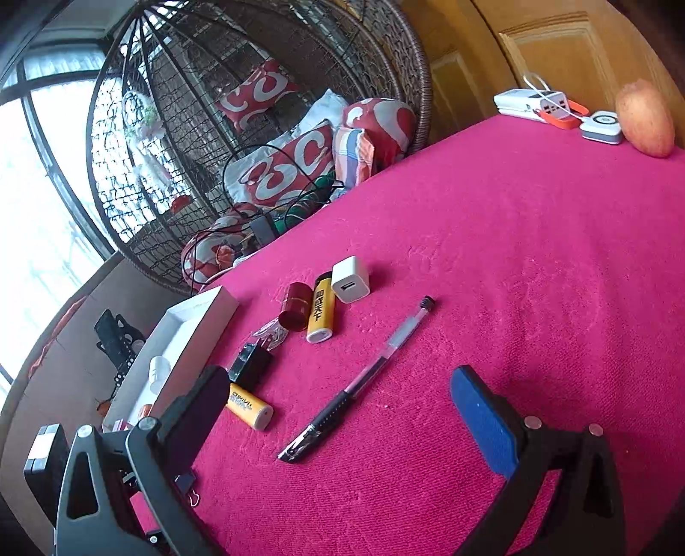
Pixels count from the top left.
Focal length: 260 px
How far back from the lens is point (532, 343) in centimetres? 11.1
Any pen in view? Yes.
